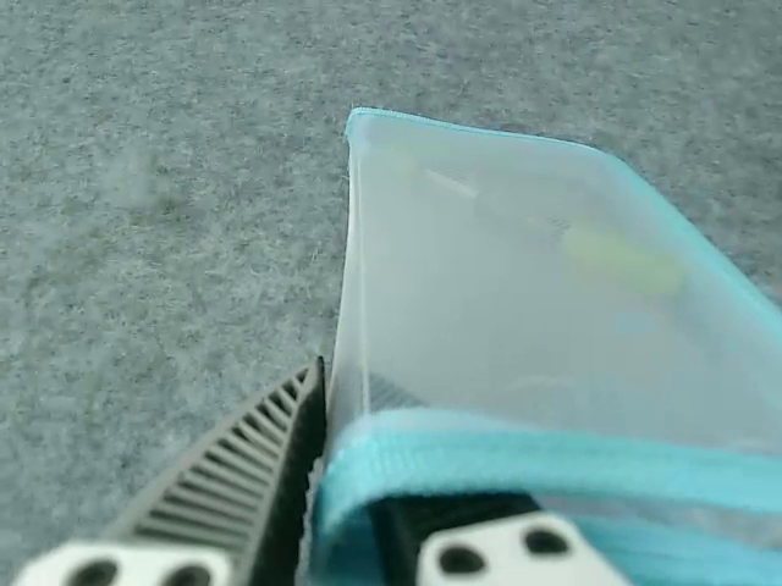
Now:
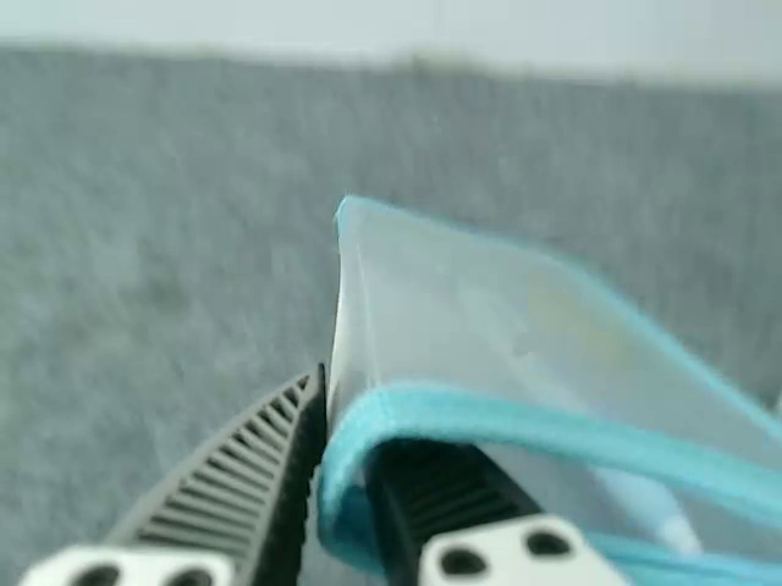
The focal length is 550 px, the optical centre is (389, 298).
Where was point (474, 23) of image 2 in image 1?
out of view
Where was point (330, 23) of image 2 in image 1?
out of view
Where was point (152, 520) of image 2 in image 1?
on the gripper
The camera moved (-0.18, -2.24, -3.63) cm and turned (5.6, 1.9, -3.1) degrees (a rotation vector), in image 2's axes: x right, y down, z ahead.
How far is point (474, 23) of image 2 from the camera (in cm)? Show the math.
Same point in image 1: out of view, so can't triangulate
Depth ≈ 43.2 cm
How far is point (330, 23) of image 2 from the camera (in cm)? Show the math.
Same point in image 1: out of view, so can't triangulate
Depth ≈ 43.1 cm
